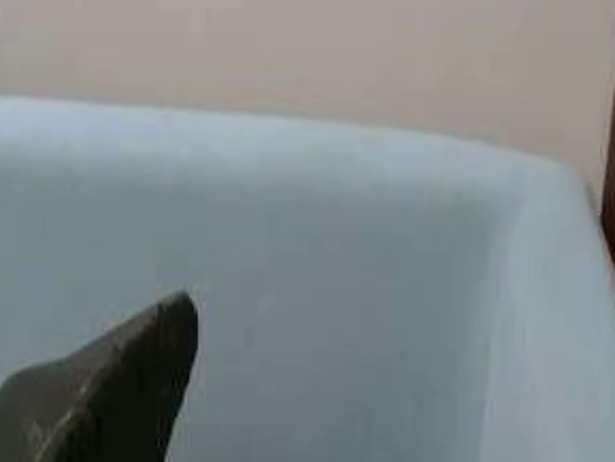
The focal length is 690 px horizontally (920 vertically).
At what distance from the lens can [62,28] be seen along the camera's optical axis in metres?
0.858

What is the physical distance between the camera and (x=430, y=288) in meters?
0.694

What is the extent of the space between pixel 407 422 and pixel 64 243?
0.374 metres

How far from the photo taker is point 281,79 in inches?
32.68

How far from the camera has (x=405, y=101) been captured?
0.812 meters

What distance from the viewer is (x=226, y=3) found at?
82.5 cm

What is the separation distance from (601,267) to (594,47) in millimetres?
269

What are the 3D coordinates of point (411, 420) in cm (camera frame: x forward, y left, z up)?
(70.4, -10.9, -14.7)

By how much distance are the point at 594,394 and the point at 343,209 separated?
0.307 m

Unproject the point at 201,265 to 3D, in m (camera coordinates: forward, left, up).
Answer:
(0.729, 0.105, -0.027)

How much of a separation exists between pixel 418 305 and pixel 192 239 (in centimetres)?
23.4

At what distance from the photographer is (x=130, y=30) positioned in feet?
2.779

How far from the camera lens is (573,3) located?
0.768m

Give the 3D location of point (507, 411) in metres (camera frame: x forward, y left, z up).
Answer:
(0.587, -0.177, -0.119)

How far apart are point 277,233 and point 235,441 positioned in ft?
0.558

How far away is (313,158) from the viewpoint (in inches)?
28.68

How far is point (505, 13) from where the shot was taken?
78.1 centimetres

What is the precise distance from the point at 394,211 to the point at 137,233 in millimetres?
261
